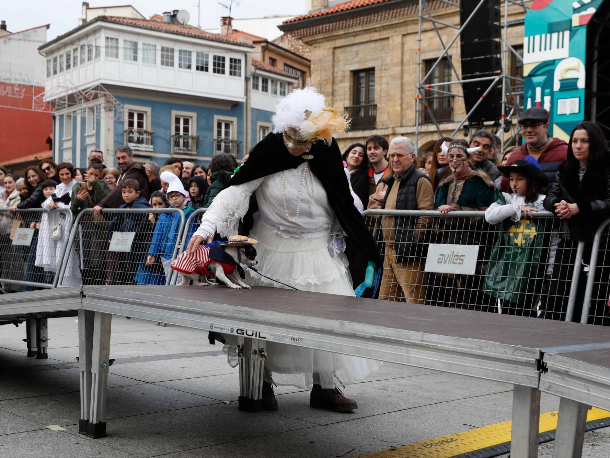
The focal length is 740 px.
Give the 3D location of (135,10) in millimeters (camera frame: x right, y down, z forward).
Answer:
(-11527, -14818, 49822)

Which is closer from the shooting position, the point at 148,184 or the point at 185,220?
the point at 185,220

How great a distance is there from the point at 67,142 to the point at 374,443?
45785mm

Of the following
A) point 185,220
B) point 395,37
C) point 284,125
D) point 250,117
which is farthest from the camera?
point 250,117

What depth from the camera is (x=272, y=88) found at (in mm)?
50405

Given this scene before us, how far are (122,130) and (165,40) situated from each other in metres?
6.47

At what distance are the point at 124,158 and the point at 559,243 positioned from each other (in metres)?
6.40

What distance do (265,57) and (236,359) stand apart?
49.3 m

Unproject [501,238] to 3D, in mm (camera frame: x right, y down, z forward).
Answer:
(1504, 74, 5678)

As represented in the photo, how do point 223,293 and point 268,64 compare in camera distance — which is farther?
point 268,64

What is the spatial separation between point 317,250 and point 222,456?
145 cm

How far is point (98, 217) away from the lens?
8.14m

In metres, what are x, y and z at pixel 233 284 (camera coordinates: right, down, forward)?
(-0.45, 0.35, 4.58)

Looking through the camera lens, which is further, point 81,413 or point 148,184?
point 148,184

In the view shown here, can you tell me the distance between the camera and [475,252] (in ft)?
18.8

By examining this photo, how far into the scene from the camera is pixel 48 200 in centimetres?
917

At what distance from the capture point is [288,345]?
4565 millimetres

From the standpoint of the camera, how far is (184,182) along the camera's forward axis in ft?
35.7

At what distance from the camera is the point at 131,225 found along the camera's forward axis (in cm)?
785

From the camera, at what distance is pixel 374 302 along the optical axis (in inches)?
153

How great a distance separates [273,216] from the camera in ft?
15.7

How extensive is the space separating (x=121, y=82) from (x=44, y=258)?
35882 millimetres

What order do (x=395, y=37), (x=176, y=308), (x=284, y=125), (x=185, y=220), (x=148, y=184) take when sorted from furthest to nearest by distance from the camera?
1. (x=395, y=37)
2. (x=148, y=184)
3. (x=185, y=220)
4. (x=284, y=125)
5. (x=176, y=308)
